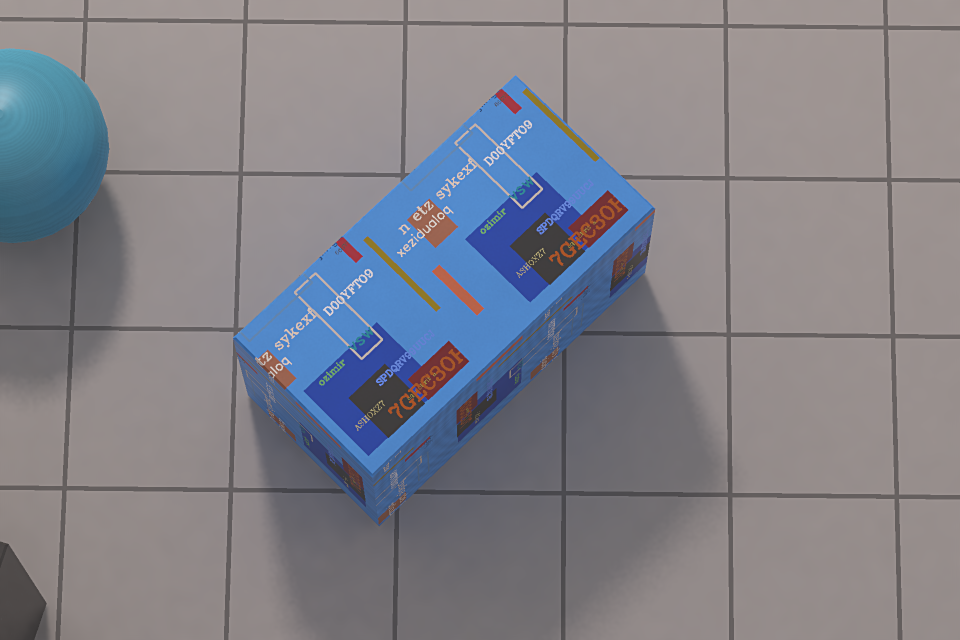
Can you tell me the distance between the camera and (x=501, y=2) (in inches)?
47.94

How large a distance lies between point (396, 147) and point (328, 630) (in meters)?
0.17

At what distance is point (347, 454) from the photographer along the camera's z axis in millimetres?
1099

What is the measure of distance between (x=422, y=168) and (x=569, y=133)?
0.05 meters

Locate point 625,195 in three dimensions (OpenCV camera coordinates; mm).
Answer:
(48, -41, 1119)

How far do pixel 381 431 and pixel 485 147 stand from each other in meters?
0.10

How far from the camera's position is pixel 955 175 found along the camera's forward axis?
120.0cm

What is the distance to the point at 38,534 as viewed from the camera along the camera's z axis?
1.17 meters

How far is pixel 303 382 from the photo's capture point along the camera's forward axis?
1102mm

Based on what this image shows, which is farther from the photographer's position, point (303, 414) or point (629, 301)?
point (629, 301)

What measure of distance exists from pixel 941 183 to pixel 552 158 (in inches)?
6.25

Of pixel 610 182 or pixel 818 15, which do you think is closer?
pixel 610 182

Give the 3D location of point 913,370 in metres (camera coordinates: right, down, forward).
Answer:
(0.151, 0.018, 1.180)

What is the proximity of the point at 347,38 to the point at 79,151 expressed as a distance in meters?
0.12

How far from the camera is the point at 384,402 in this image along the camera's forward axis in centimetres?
110.0

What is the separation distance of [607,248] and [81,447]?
0.659 ft

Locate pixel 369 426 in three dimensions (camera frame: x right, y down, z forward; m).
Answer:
(-0.036, 0.034, 1.097)

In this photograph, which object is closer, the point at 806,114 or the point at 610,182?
the point at 610,182

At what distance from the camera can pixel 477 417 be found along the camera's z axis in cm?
115.3

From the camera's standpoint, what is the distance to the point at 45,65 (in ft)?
3.78

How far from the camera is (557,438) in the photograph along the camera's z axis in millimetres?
1174
